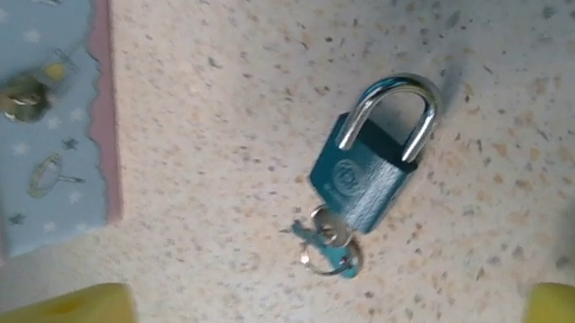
Operator: Need to align with the padlock @ (374, 163): what's my horizontal and vertical correction (centimeters)?
Robot: right by 1.2 cm / up by 1.3 cm
Operator: whats the distance gripper tips -> the key @ (323, 242)
A) 8.3 cm
B) 3.7 cm
C) 2.5 cm
D) 5.6 cm
Robot: D
Operator: What's the forward offset of the padlock @ (374, 163) from the fingertips along the tool axis?
A) 3.5 cm
B) 7.2 cm
Robot: A
